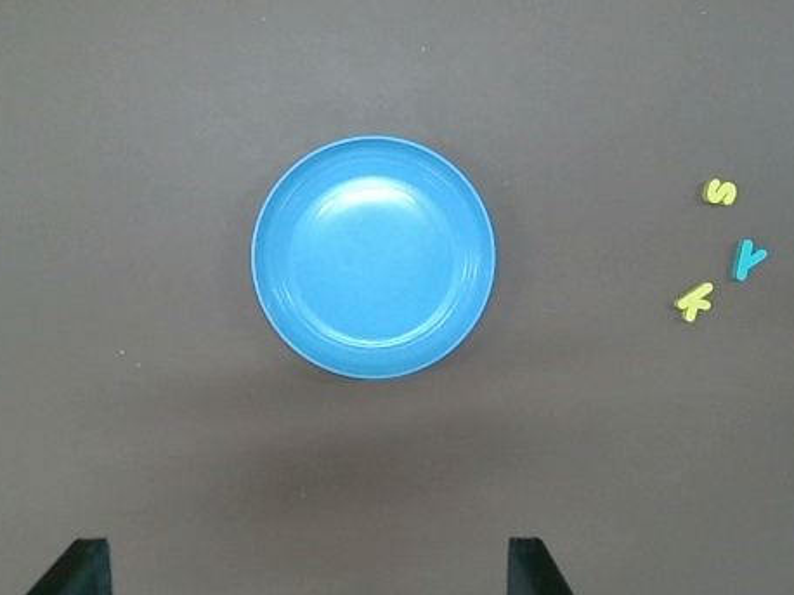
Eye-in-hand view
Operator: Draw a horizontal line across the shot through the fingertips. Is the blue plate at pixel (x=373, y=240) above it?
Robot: Yes.
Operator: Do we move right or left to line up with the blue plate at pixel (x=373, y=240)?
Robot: Right.
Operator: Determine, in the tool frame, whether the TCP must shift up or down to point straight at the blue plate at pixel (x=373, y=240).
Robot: Up.
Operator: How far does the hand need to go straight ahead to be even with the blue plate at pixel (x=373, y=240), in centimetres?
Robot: 40.7 centimetres.
